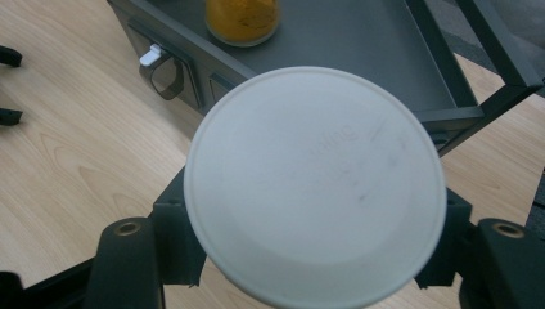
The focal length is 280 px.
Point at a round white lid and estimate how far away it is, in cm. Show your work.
Position in the image: (315, 189)
Edge pixels: (184, 187), (444, 187)
Apparent size = 444 − 184 = 260 px
Real size ≈ 6.5 cm
Distance = focal length × real size / apparent size = 280 × 6.5 / 260 = 7.0 cm
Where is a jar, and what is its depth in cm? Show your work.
Position in the image: (241, 19)
Edge pixels: (207, 23), (276, 23)
Apparent size = 276 − 207 = 69 px
Real size ≈ 5.6 cm
Distance = focal length × real size / apparent size = 280 × 5.6 / 69 = 22.7 cm
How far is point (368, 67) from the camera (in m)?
0.237
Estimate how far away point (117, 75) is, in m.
0.367
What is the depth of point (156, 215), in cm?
7.2
